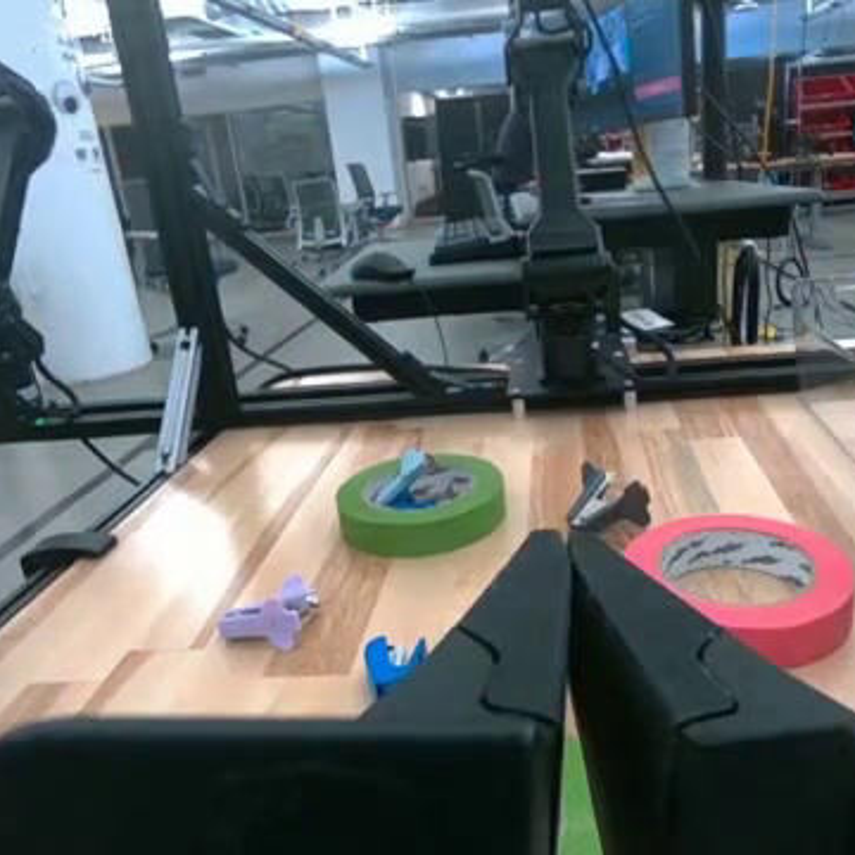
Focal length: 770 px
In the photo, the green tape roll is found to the left of the gripper.
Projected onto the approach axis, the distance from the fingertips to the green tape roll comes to 35.4 cm.
